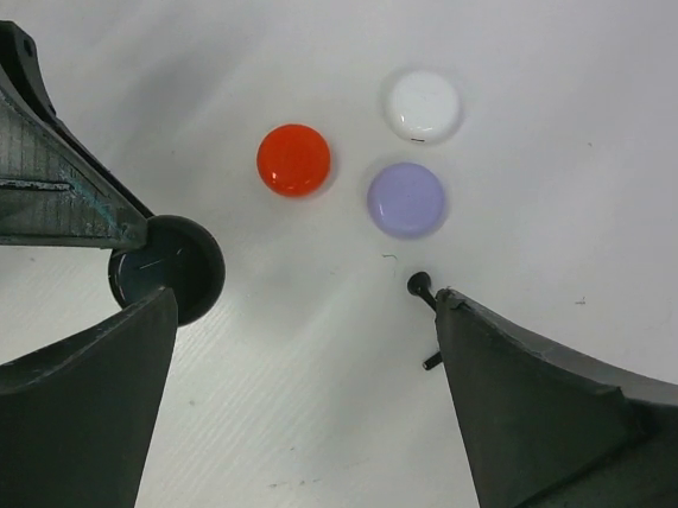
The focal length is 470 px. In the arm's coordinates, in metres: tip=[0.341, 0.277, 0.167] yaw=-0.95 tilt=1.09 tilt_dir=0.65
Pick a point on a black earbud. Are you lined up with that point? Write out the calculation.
Black earbud: at (419, 283)
Going straight down, the gripper lands at: (319, 319)
Offset right in the image ≈ 0.064 m
Offset up in the image ≈ 0.022 m
Image right, in the arm's axes = (cos(yaw), sin(yaw)) = (cos(-0.95), sin(-0.95)) = (0.582, -0.813)
Image up, in the arm's axes = (-sin(yaw), cos(yaw)) = (0.813, 0.582)
Move = offset right × image right + offset up × image up = 0.064 × (0.582, -0.813) + 0.022 × (0.813, 0.582) = (0.055, -0.039) m
New position = tip + move = (0.341, 0.277) + (0.055, -0.039) = (0.396, 0.238) m
Length of the move = √(0.055² + (-0.039)²) = 0.067 m
Lined up (within 0.02 m)? 0.067 ≥ 0.02, so no
